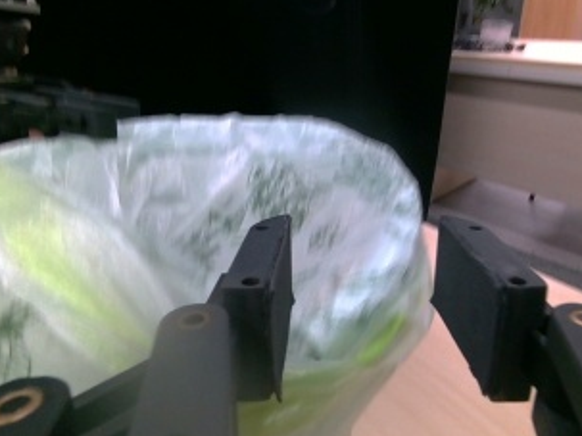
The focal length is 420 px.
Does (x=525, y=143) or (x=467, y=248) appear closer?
(x=467, y=248)

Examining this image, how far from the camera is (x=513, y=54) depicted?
4.903 feet

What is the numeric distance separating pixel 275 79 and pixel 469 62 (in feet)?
2.49

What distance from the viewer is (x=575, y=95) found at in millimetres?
1305

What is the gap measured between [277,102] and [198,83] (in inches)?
12.65

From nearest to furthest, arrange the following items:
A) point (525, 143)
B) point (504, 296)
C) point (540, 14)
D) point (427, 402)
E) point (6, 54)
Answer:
point (504, 296) → point (6, 54) → point (427, 402) → point (525, 143) → point (540, 14)

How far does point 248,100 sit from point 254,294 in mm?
1495

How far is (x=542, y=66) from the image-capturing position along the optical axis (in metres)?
1.36

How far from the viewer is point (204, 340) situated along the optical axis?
6.4 centimetres

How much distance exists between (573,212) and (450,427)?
191.4 centimetres

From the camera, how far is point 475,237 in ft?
0.28

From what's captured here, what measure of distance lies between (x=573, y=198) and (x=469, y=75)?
61.1 cm

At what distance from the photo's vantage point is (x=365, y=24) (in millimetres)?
1467

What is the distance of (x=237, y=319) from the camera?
0.07 meters

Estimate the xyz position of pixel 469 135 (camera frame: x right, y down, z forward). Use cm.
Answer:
(74.8, -34.6, 168.7)

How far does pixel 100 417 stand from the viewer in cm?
6.3

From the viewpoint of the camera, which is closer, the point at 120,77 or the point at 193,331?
the point at 193,331

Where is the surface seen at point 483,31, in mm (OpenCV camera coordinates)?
(783, -761, 1637)

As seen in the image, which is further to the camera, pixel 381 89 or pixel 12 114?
pixel 381 89

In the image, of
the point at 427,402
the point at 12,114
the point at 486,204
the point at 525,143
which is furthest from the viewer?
the point at 486,204

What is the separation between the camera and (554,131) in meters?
1.40

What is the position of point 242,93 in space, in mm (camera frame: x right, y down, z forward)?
(-163, -434, 1475)

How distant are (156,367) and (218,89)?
1443 mm
